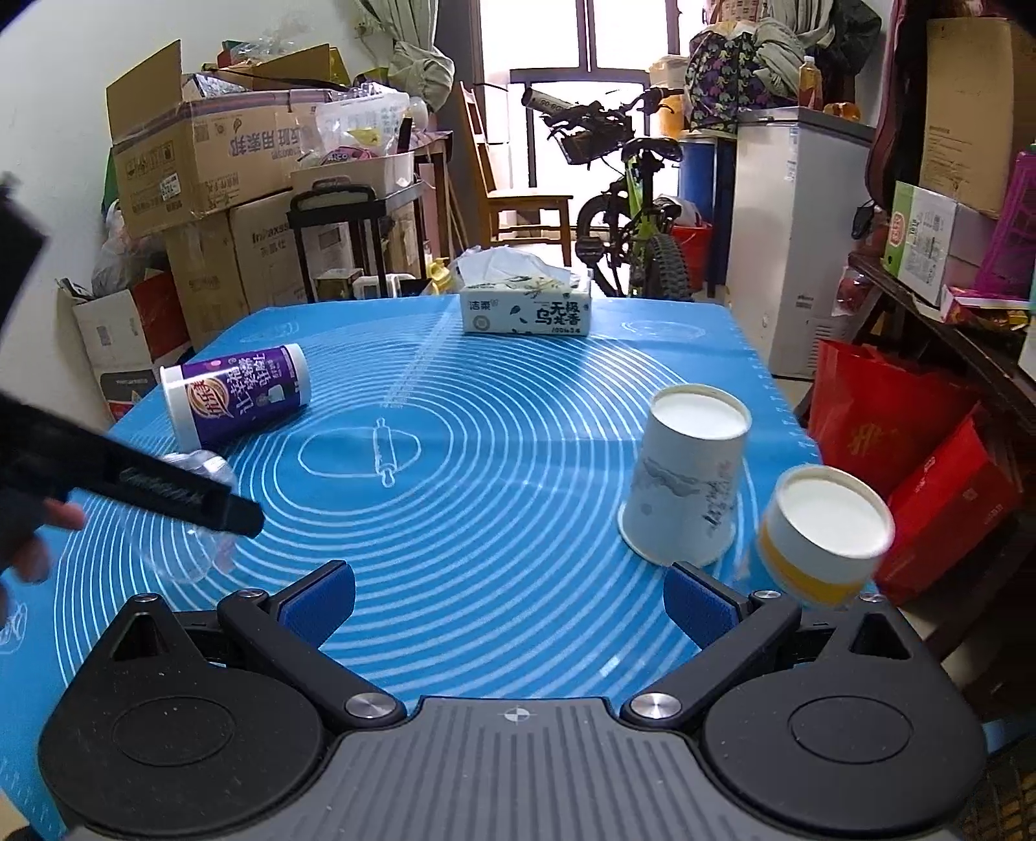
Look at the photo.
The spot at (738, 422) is 7.9 centimeters above the table.
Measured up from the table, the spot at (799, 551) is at 8.0 centimeters.
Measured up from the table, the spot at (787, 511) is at 8.6 centimeters.
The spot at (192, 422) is 4.3 centimeters above the table.
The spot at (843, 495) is 8.5 centimeters above the table.
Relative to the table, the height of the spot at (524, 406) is 0.0 centimeters.
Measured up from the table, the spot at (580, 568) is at 0.0 centimeters.
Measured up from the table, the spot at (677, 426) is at 7.9 centimeters.
